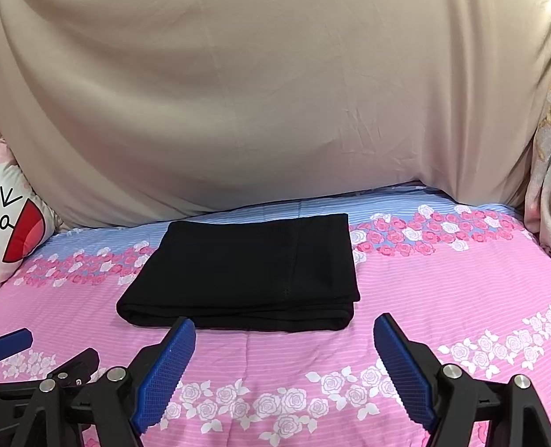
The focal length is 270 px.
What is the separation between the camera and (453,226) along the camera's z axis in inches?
14.53

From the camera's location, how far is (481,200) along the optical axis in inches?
15.50

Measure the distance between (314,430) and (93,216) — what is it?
1.958 feet

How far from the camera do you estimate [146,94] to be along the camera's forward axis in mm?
344

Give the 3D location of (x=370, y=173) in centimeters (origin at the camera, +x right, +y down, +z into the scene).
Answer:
(14.6, -8.0, 40.4)

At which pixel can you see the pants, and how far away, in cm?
[245, 270], 32.8 cm

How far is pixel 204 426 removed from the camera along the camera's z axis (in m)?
0.169

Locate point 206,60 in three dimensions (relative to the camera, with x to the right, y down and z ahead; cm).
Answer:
(-9.4, -22.2, 31.8)

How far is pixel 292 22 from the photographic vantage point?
284mm

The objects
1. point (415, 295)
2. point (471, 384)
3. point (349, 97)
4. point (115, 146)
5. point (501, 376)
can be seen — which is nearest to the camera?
point (471, 384)

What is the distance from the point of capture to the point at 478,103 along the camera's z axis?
0.294m

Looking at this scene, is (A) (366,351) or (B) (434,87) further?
(B) (434,87)

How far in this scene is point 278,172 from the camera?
40.4cm

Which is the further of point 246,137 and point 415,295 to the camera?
point 246,137

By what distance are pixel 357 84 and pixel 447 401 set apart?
1.167ft

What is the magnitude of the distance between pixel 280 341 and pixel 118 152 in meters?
0.393

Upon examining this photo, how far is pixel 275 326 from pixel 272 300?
0.086 feet

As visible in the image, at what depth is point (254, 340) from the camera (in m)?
0.251
